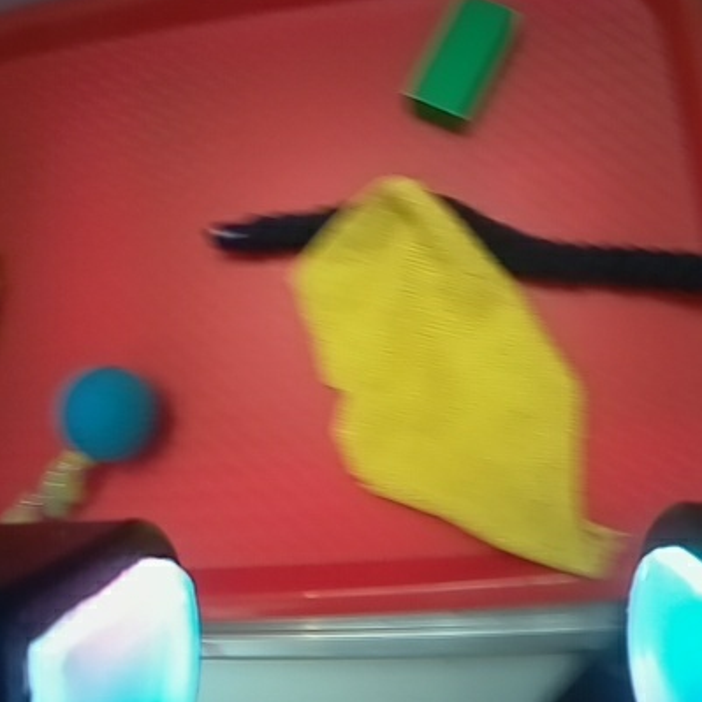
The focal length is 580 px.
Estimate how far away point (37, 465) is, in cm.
32.2
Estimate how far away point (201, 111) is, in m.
0.34
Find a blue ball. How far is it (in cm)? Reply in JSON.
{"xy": [109, 407], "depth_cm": 29.4}
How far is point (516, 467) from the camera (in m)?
0.29
